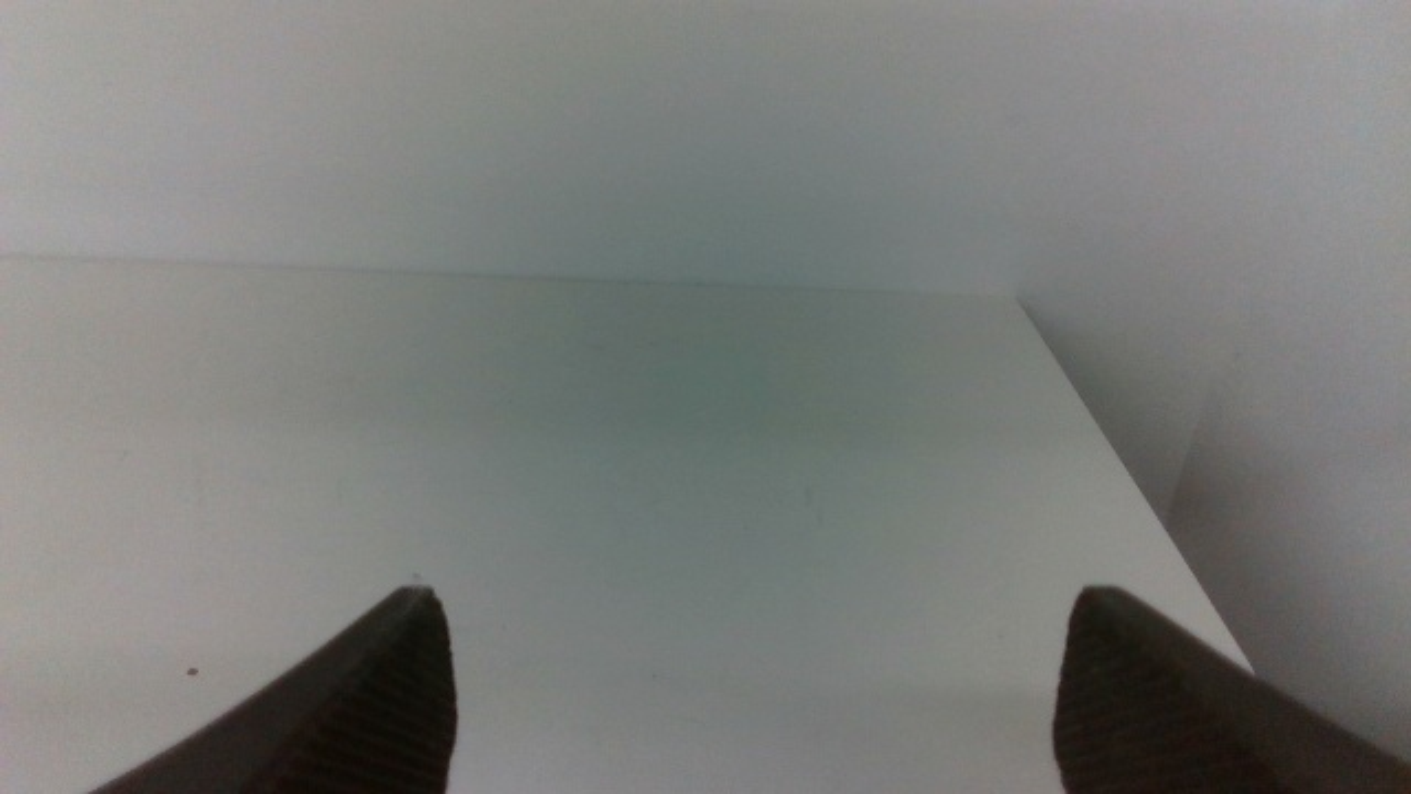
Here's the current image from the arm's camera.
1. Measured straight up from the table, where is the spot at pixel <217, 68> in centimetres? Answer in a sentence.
The spot at pixel <217, 68> is 12.3 cm above the table.
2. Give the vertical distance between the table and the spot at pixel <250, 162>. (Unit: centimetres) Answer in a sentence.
Measured up from the table, the spot at pixel <250, 162> is at 6.9 cm.
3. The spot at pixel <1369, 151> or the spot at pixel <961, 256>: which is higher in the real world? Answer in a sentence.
The one that's higher is the spot at pixel <1369, 151>.
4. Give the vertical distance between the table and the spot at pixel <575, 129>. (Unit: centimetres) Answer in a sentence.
Measured up from the table, the spot at pixel <575, 129> is at 9.8 cm.
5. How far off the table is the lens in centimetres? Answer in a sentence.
The camera is 24.4 cm above the table.
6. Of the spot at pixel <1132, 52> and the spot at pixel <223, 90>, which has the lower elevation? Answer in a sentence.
Of the spot at pixel <1132, 52> and the spot at pixel <223, 90>, the spot at pixel <223, 90> is lower.
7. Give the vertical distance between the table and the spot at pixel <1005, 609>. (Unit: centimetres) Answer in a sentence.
Relative to the table, the height of the spot at pixel <1005, 609> is 0.0 cm.
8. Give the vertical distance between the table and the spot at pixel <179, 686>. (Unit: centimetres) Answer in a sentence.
Measured up from the table, the spot at pixel <179, 686> is at 0.0 cm.
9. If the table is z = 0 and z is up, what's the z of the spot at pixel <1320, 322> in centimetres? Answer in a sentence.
The spot at pixel <1320, 322> is 2.3 cm above the table.
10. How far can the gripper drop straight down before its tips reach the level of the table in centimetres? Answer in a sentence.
The fingertips are 15.9 cm off the table.
